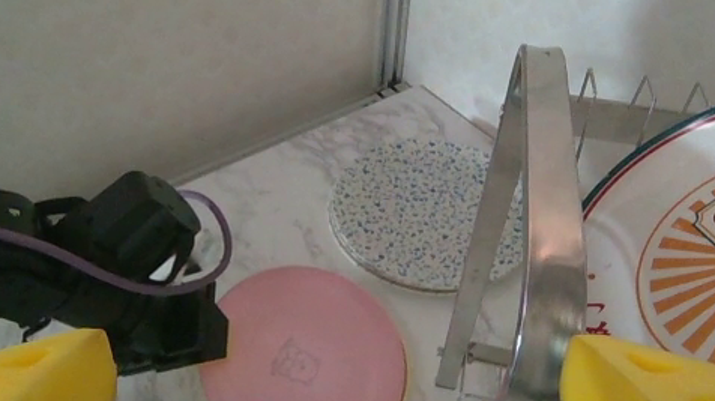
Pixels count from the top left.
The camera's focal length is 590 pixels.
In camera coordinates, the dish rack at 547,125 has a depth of 25.1 cm.
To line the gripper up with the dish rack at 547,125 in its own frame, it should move 8.8 cm right and 3.0 cm down.
